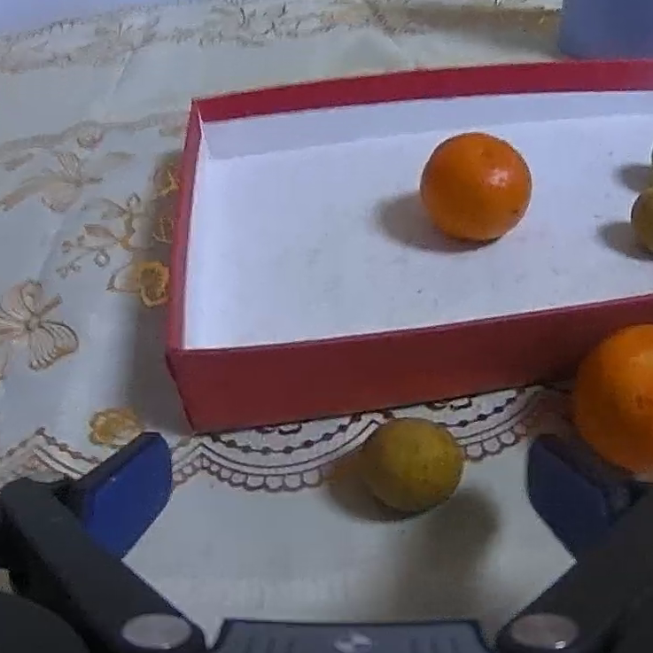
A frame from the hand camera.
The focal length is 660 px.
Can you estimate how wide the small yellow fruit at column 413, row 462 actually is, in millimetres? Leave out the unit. 27
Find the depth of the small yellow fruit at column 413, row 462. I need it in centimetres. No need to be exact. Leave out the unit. 16
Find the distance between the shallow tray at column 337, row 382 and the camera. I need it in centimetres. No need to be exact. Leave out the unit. 19
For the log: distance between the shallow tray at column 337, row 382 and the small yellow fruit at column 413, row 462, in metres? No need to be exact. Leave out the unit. 0.04
